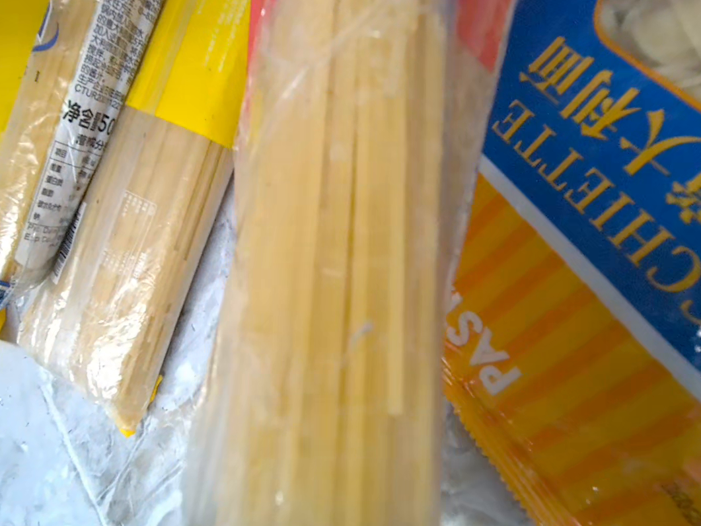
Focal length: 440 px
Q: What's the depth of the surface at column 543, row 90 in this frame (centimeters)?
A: 15.1
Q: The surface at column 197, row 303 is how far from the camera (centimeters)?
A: 20.8
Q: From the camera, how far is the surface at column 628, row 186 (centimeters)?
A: 13.6
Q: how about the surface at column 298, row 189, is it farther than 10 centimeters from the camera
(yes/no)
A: No.
